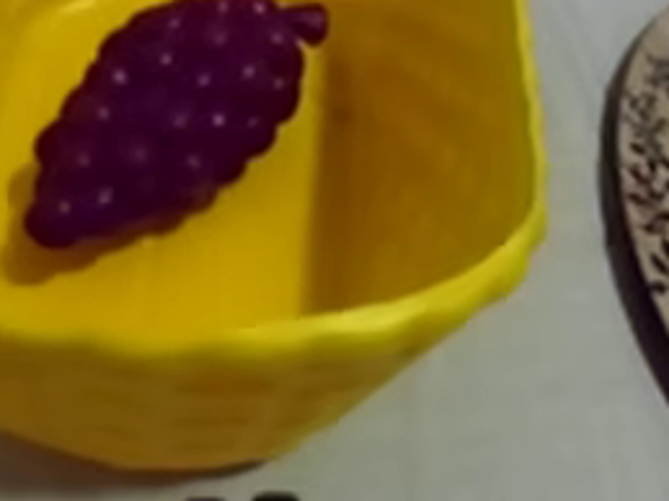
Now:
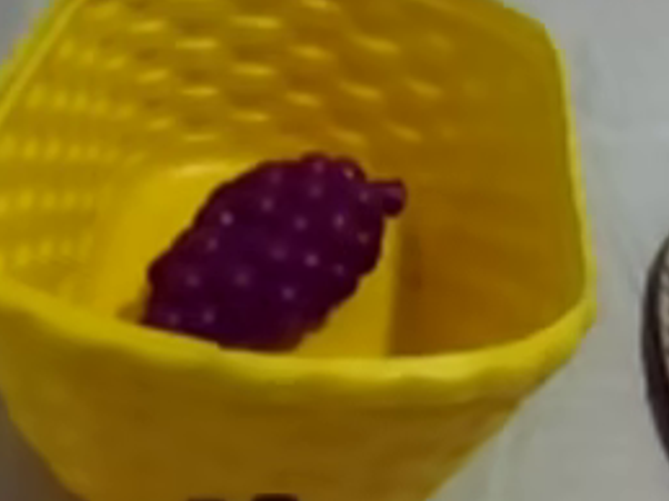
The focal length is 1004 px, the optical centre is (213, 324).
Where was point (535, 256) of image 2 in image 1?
[477, 124]
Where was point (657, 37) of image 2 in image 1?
out of view
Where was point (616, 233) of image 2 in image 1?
[568, 44]
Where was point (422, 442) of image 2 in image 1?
[343, 385]
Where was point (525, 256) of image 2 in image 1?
[465, 118]
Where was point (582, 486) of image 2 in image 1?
[532, 357]
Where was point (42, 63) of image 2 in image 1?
out of view
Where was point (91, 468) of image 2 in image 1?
out of view
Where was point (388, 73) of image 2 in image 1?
out of view
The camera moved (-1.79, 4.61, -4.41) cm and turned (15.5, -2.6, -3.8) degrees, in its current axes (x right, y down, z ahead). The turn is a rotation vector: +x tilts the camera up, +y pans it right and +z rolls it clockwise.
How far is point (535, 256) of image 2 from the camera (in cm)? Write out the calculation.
In image 1: (477, 124)
Lens distortion: too large to triangulate
Estimated depth ≈ 32.1 cm
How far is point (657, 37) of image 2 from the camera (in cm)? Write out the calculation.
In image 1: out of view, so can't triangulate
Estimated depth ≈ 59.5 cm
